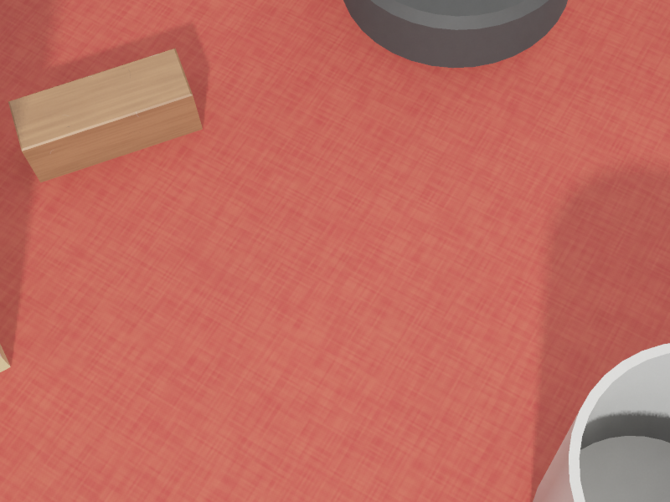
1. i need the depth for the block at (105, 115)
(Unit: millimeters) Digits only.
436
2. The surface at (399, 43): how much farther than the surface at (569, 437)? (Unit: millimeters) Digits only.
157
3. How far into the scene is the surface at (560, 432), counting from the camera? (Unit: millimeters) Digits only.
397
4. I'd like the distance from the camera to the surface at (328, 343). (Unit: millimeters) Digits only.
417
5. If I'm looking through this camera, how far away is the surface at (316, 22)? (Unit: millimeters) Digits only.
487
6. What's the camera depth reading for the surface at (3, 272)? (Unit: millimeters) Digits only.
438
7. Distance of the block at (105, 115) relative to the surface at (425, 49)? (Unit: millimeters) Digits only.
140
